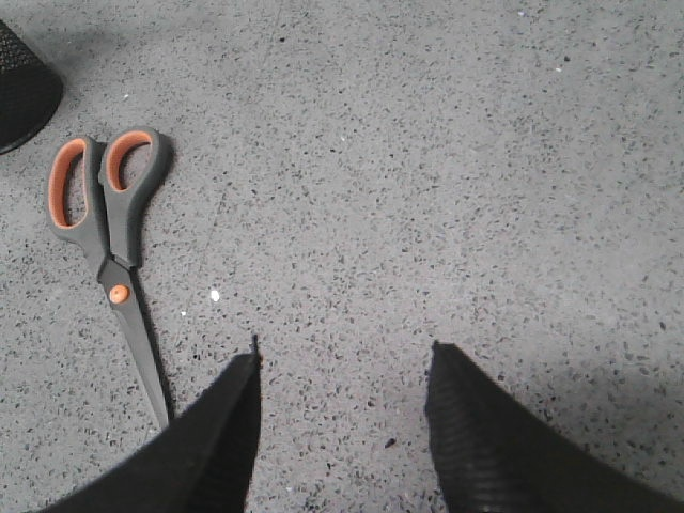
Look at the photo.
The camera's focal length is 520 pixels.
How far back from pixel column 320, row 454 is pixel column 151, row 45 along the optical axis? Reply in plain English.
Answer:
Pixel column 151, row 45 is farther by 15.8 centimetres.
Estimate the distance between the camera and pixel column 655, row 226. Reply in plain English.
Answer:
It's about 23.3 centimetres away.
In terms of depth, which comes first from the camera: pixel column 48, row 105 or pixel column 523, row 477? Reply in plain English.
Answer:
The nearer one is pixel column 523, row 477.
How far do you reckon pixel column 151, row 45 is from pixel column 523, row 477? Reply in plain English.
Answer:
About 39.1 centimetres, straight-line.
Depth reading at pixel column 25, row 179? Reply in plain English.
Answer:
Maybe 34.1 centimetres.
How far off is pixel column 2, row 186 from whoever took this picture? Reply in plain English.
Answer:
It's about 34.3 centimetres away.
